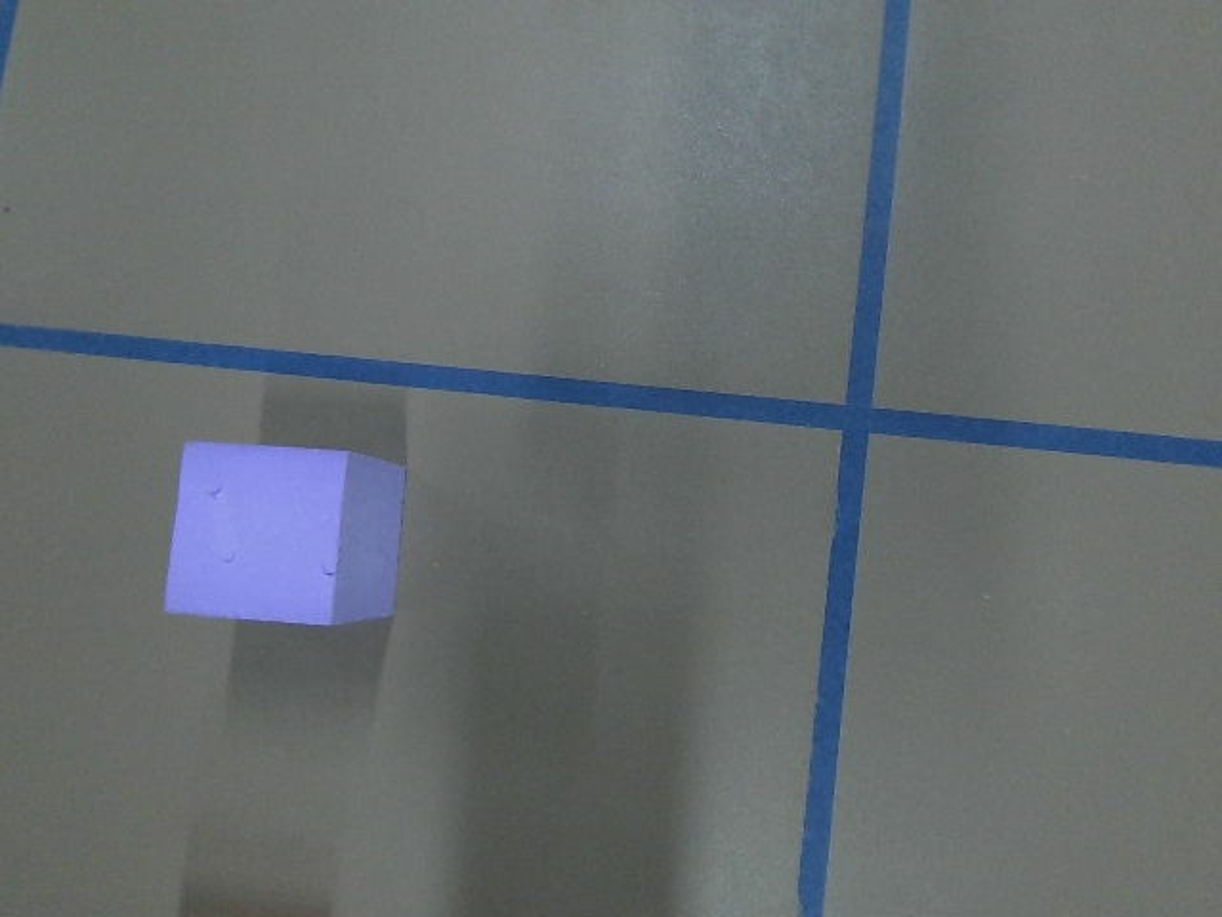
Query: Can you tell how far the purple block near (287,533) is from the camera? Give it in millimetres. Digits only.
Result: 307
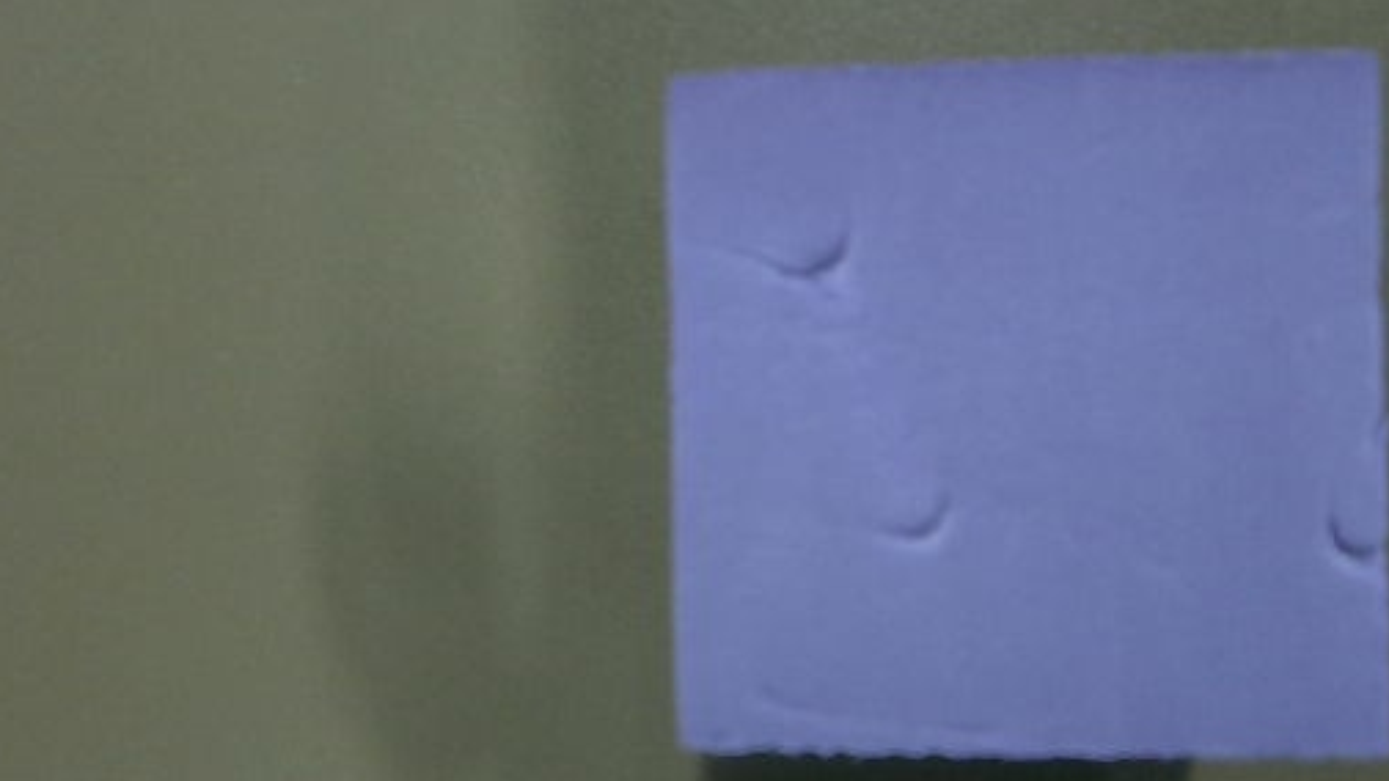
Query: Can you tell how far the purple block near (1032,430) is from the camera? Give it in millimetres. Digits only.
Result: 110
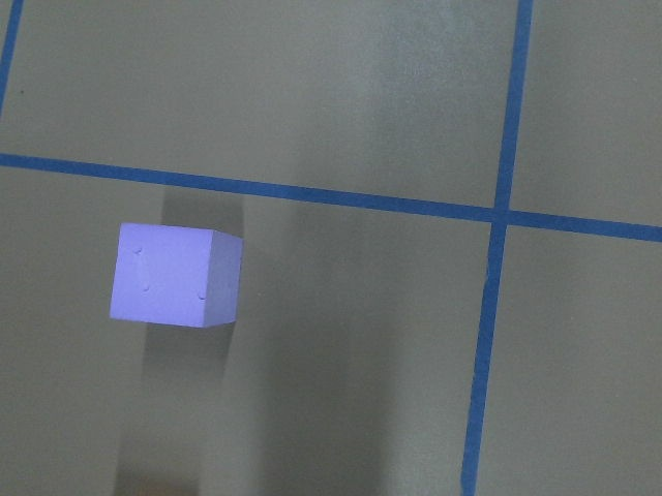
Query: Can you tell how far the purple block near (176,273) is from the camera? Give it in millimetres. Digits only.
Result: 296
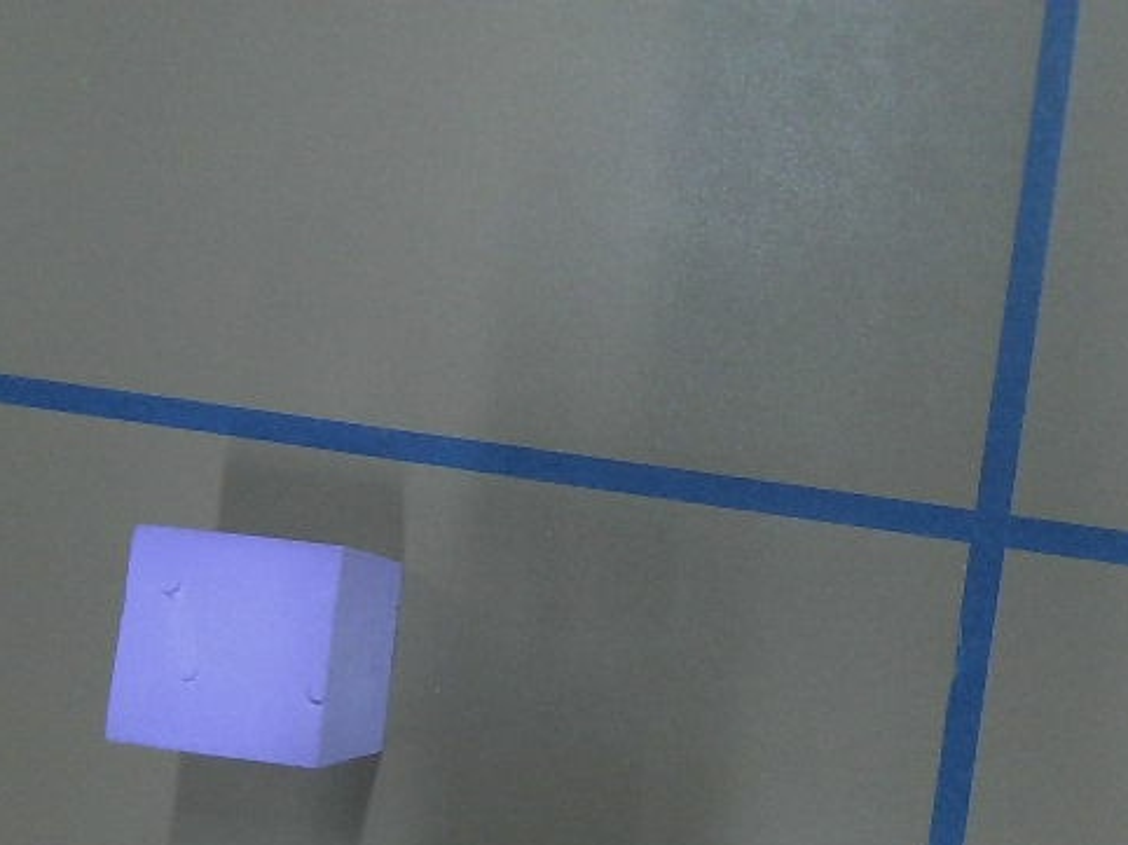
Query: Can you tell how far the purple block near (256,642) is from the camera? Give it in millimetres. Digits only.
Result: 296
